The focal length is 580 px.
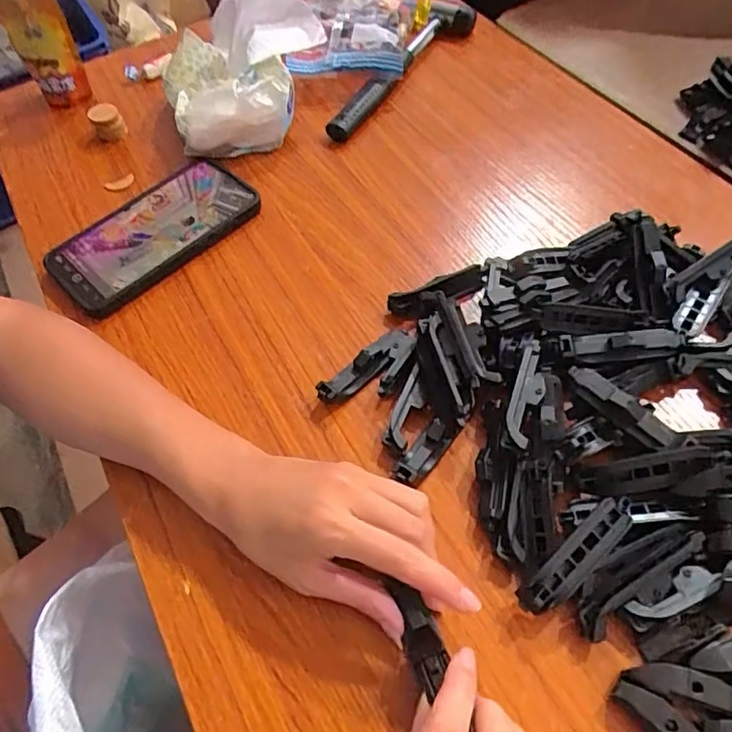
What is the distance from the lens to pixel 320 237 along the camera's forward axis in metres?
0.466

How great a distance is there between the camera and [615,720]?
0.269 metres

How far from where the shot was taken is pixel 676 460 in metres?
0.304

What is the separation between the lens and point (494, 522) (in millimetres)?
312

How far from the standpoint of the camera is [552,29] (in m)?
0.625

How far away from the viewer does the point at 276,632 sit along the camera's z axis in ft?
0.988

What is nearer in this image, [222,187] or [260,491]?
[260,491]

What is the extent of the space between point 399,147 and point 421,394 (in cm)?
26.8

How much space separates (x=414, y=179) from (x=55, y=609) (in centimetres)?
41.3

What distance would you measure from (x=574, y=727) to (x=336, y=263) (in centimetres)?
32.8

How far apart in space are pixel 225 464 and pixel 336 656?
11.4cm

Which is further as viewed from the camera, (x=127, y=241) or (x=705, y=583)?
(x=127, y=241)

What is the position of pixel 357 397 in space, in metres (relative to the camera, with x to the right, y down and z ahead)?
(-0.006, 0.020, 0.372)

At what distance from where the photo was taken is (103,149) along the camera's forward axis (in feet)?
1.775

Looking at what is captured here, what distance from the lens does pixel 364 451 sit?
357 mm

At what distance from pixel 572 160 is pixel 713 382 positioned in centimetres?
22.9

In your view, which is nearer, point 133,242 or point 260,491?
point 260,491

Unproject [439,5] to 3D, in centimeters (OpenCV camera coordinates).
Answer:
(7.9, -38.9, 62.6)

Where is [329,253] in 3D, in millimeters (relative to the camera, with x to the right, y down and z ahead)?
(-29, -88, 455)

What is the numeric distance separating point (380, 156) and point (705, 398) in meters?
0.325

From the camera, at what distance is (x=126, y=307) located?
42.9cm

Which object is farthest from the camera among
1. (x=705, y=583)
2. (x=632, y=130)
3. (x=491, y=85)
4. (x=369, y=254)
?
(x=491, y=85)

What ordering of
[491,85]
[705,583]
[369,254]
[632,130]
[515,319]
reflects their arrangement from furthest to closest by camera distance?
1. [491,85]
2. [632,130]
3. [369,254]
4. [515,319]
5. [705,583]
